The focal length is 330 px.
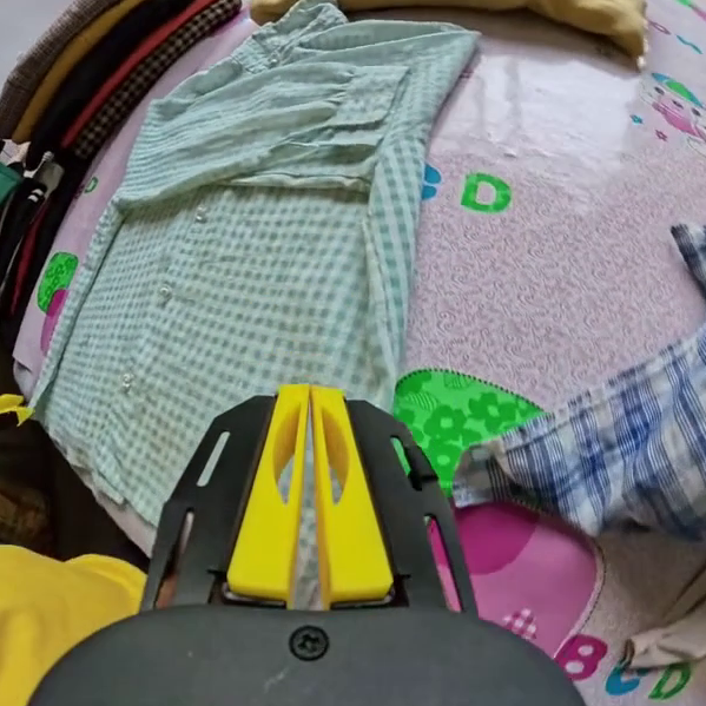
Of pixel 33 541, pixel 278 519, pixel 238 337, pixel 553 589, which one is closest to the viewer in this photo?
pixel 278 519

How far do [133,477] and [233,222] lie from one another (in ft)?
1.21

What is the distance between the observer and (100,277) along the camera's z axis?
0.48 metres

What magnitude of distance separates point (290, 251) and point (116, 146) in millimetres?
703

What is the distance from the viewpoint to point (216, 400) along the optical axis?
0.34 meters

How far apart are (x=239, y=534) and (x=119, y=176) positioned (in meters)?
0.81

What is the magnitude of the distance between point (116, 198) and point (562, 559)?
2.722 feet

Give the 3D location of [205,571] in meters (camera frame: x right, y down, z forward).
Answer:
(-0.028, 0.043, 0.052)

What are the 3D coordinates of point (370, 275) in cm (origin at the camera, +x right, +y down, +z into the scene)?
(1.7, -7.1, 30.0)

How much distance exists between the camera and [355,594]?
5.4cm

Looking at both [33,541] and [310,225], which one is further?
[33,541]

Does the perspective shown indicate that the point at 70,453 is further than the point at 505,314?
Yes

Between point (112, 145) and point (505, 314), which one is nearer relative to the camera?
point (505, 314)

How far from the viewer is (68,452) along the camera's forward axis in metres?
0.41

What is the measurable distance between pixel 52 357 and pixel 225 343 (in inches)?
18.04

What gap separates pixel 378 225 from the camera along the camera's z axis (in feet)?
0.99

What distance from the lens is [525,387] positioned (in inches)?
10.29

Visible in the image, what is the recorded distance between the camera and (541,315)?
0.27 meters

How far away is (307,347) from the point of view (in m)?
0.32

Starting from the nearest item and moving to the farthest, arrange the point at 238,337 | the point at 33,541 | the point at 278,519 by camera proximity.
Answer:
the point at 278,519
the point at 238,337
the point at 33,541

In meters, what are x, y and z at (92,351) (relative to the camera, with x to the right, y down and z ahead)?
(-0.432, -0.012, 0.439)

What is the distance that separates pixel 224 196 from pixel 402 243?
27.6 centimetres

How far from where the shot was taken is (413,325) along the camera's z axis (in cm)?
30.3
